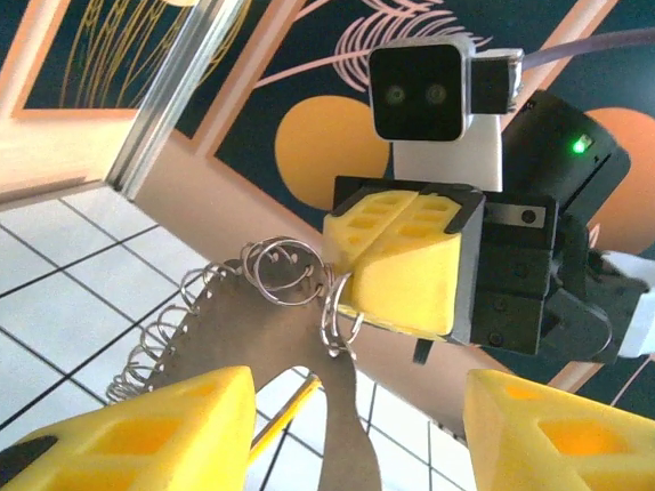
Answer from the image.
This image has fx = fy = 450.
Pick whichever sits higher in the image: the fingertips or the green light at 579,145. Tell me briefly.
The green light at 579,145 is higher in the image.
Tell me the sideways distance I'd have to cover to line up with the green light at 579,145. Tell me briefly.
For the green light at 579,145: 12.1 centimeters right.
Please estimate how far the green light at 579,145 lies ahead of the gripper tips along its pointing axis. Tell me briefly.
Estimated 17.1 centimeters.
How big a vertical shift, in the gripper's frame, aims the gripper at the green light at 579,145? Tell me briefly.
Jog 0.2 centimeters up.
